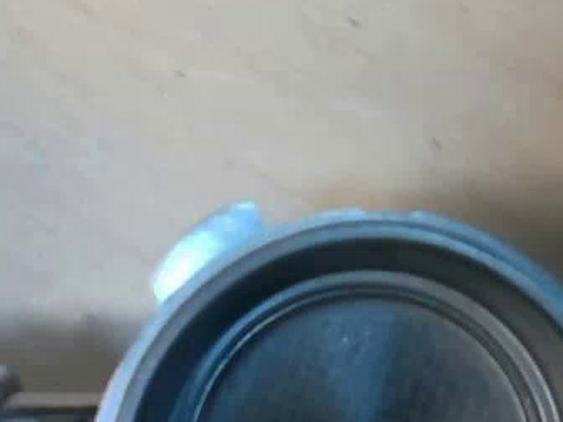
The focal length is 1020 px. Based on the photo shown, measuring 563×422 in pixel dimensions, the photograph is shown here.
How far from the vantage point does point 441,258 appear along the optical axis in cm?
11.4

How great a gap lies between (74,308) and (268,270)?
0.221ft

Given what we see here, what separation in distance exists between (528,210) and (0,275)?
0.086 m

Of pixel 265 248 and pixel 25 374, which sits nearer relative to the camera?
pixel 265 248

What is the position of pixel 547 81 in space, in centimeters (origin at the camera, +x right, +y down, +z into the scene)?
(4.1, -2.0, 15.8)

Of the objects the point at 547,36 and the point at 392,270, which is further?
the point at 547,36

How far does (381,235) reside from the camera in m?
0.111

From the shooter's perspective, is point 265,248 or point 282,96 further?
point 282,96

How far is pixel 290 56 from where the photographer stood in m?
0.165

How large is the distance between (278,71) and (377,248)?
60mm

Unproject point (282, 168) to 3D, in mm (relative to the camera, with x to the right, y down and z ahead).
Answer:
(0, -7, 165)

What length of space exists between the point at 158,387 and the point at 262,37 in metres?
0.076

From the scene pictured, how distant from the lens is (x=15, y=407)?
137 mm

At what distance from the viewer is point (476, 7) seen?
0.160 metres

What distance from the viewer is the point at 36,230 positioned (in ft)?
0.563

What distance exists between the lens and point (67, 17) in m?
0.172

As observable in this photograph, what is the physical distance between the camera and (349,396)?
0.388 feet

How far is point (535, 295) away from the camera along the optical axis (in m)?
0.111

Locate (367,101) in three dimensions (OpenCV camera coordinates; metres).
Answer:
(0.014, -0.018, 0.163)

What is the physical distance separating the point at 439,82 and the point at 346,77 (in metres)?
0.015

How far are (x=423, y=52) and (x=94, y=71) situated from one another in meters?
0.053
